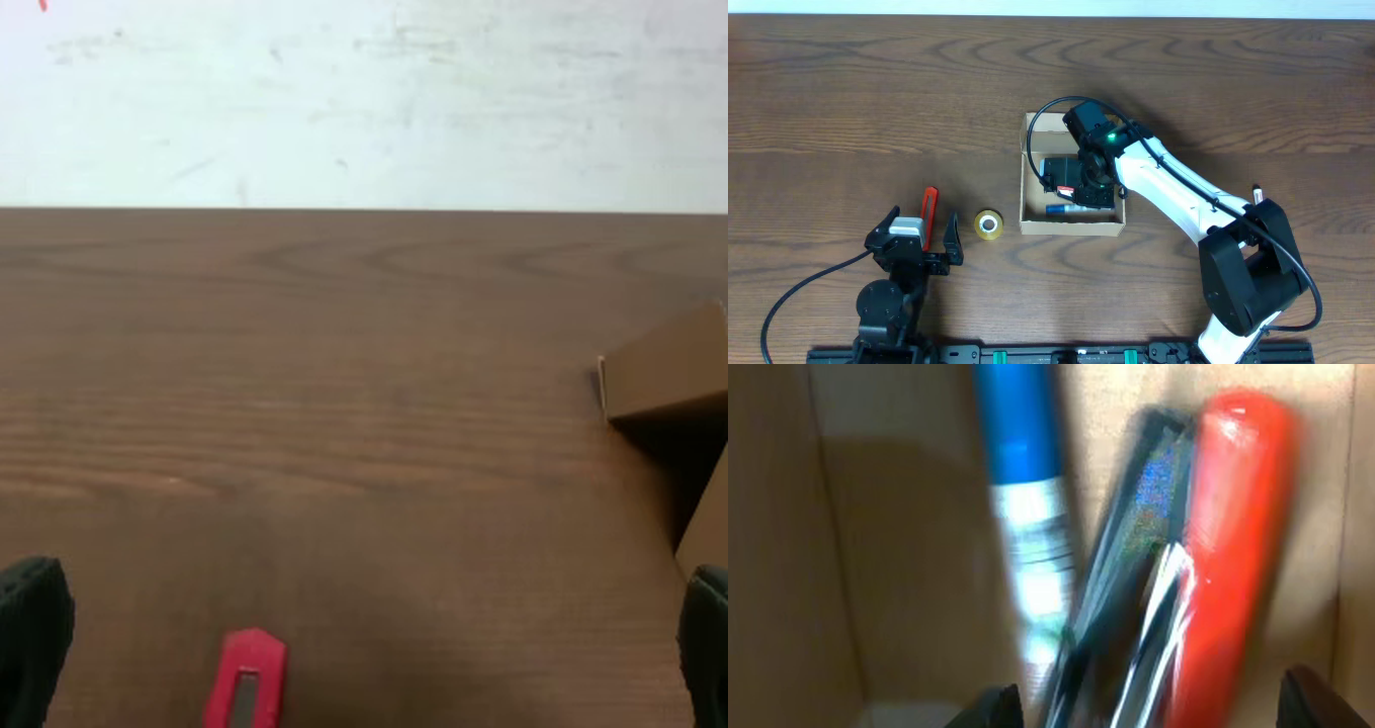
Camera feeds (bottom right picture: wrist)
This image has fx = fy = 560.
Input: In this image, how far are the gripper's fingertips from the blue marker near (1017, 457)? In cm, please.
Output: Close to 6 centimetres.
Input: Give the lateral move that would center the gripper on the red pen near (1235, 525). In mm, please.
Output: I'd say 23 millimetres right.
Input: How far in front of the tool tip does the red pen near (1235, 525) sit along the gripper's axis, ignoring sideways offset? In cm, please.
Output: 4 centimetres.
